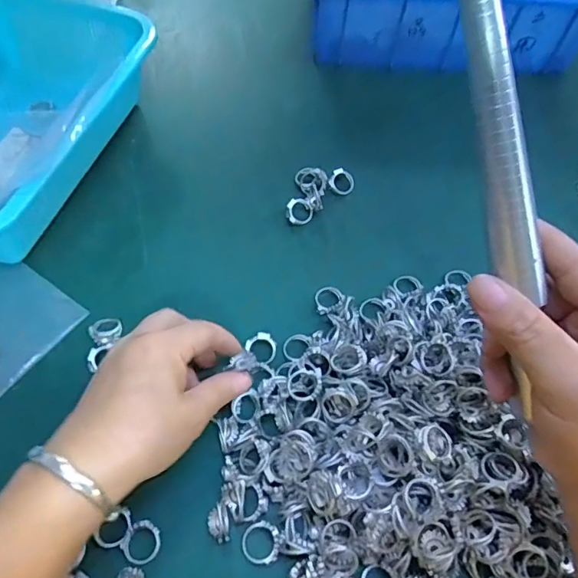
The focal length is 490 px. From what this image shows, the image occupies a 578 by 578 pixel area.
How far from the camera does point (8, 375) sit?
0.327 metres

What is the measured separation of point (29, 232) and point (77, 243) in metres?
0.036

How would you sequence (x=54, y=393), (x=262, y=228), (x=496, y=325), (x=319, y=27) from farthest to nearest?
(x=319, y=27) > (x=262, y=228) > (x=54, y=393) > (x=496, y=325)

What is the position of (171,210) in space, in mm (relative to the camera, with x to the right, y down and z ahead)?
(-101, -67, 418)

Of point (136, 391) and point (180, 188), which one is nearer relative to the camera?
point (136, 391)

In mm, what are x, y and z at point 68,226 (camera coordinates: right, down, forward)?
(-178, -50, 394)

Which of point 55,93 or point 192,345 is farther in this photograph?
point 55,93

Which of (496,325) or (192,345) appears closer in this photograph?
(496,325)

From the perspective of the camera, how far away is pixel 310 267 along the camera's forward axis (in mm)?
389

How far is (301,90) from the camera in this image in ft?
1.645

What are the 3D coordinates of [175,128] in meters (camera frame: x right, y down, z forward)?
(-0.108, -0.152, 0.464)

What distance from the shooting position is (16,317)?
35.1cm

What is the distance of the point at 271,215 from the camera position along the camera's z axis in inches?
16.39

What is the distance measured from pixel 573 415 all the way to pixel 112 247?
1.091 feet

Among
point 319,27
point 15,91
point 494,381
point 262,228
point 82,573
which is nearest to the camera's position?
point 494,381

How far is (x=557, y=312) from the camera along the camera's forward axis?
0.730 ft

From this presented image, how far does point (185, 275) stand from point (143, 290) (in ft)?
0.113

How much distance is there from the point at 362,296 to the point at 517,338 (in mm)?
180

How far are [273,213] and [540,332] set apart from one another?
263 millimetres

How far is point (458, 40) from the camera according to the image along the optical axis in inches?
19.77

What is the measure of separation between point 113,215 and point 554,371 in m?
0.342

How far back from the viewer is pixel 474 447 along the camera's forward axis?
11.52 inches

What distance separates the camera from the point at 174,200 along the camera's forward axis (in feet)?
1.387
